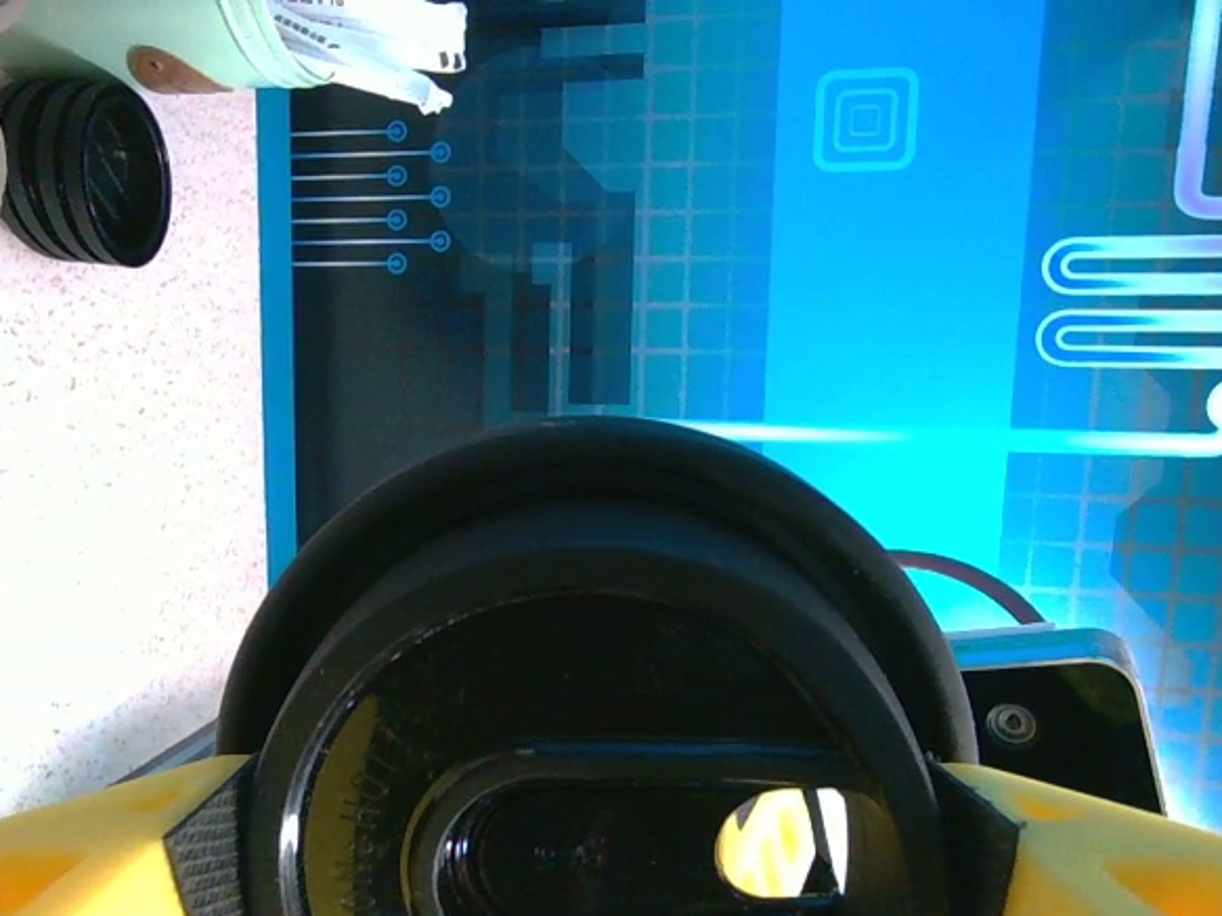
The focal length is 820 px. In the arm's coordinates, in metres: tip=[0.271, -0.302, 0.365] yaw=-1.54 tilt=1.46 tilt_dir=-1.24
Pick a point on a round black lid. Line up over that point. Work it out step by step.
Round black lid: at (581, 627)
Going straight down, the gripper lands at: (591, 801)
Offset right in the picture ≈ -0.007 m
Offset up in the picture ≈ 0.023 m
Picture right, in the arm's axes = (cos(yaw), sin(yaw)) = (cos(-1.54), sin(-1.54)) = (0.031, -1.000)
Picture up, in the arm's axes = (-sin(yaw), cos(yaw)) = (1.000, 0.031)
Move = offset right × picture right + offset up × picture up = -0.007 × (0.031, -1.000) + 0.023 × (1.000, 0.031) = (0.023, 0.008) m
New position = tip + move = (0.271, -0.302) + (0.023, 0.008) = (0.294, -0.294) m
Distance to move = √(0.023² + 0.008²) = 0.024 m
Lined up to begin with (within 0.02 m)? 0.024 ≥ 0.02, so no
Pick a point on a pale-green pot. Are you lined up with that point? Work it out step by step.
Pale-green pot: at (162, 38)
Going straight down, the gripper lands at: (591, 801)
Offset right in the picture ≈ 0.304 m, after correcting for the viewing angle (in raw pixels, the point is left of the landing spot)
Offset up in the picture ≈ 0.203 m
Picture right, in the arm's axes = (cos(yaw), sin(yaw)) = (cos(-1.54), sin(-1.54)) = (0.031, -1.000)
Picture up, in the arm's axes = (-sin(yaw), cos(yaw)) = (1.000, 0.031)
Move = offset right × picture right + offset up × picture up = 0.304 × (0.031, -1.000) + 0.203 × (1.000, 0.031) = (0.212, -0.298) m
New position = tip + move = (0.271, -0.302) + (0.212, -0.298) = (0.483, -0.600) m
Distance to move = √(0.212² + (-0.298)²) = 0.366 m
Lined up (within 0.02 m)? 0.366 ≥ 0.02, so no
